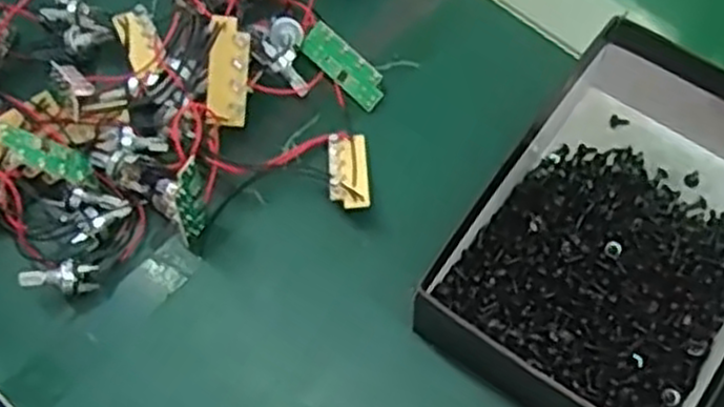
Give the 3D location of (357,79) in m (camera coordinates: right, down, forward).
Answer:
(-0.002, -0.060, 0.392)

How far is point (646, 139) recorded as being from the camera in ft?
1.242

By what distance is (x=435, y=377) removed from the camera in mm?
335

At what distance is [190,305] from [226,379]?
38 millimetres

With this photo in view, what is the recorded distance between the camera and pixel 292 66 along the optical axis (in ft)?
1.253

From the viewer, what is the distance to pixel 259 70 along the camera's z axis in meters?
0.376

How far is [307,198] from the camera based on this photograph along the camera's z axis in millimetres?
376

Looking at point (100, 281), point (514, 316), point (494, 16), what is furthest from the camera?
point (494, 16)

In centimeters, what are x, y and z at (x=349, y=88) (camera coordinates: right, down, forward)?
(-0.6, -5.5, 39.1)

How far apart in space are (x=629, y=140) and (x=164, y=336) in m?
0.233

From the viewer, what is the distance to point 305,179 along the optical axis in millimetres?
380

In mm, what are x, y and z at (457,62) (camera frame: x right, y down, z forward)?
(49, -71, 405)

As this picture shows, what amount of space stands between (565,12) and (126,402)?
287 mm

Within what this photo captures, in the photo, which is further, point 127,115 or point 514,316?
point 127,115

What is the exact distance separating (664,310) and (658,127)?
0.322 feet

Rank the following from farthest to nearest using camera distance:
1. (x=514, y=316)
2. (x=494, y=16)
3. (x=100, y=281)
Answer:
1. (x=494, y=16)
2. (x=100, y=281)
3. (x=514, y=316)

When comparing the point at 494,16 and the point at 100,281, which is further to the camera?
the point at 494,16

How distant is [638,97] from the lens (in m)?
0.389

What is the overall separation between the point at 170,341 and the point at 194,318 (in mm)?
14

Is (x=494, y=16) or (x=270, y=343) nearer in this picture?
(x=270, y=343)

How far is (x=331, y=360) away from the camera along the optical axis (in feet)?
1.133

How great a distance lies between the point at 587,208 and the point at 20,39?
0.288 meters

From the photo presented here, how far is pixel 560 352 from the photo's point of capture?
12.57 inches
